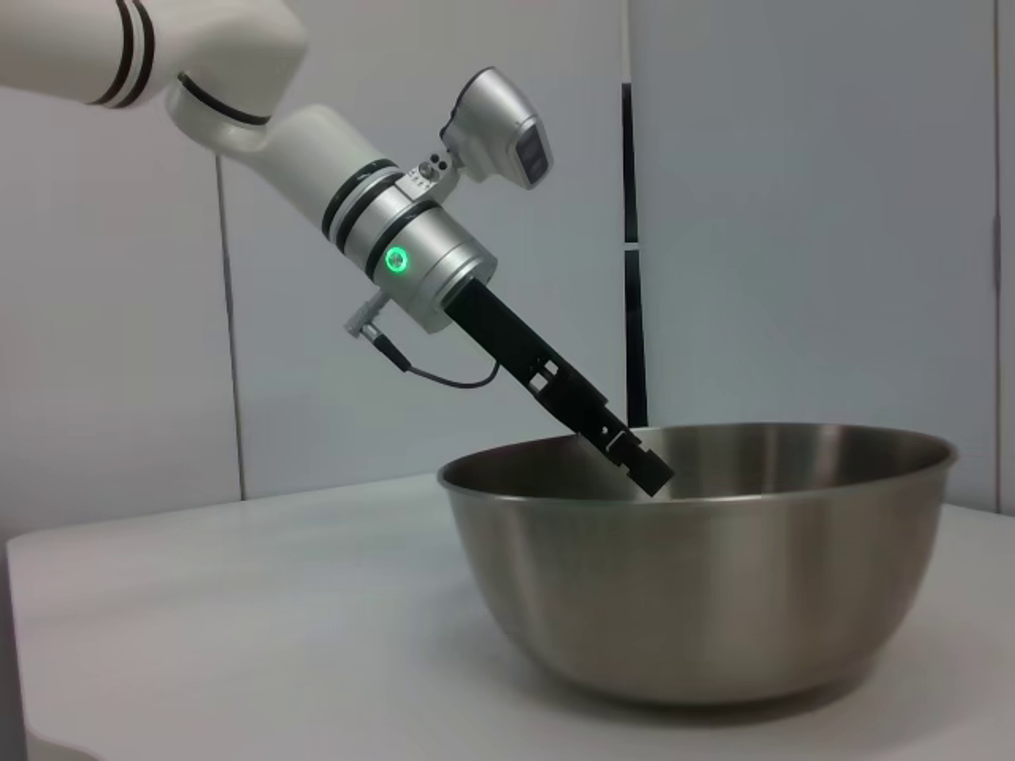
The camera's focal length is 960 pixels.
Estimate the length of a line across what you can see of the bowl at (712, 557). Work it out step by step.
True size: about 19.0 cm
Opposite edges: (475, 573), (930, 556)
Size in pixels = sqrt((930 - 475)^2 + (573 - 556)^2) = 455 px
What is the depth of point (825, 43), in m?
0.778
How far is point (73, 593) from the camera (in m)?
0.617
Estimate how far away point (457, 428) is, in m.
0.954
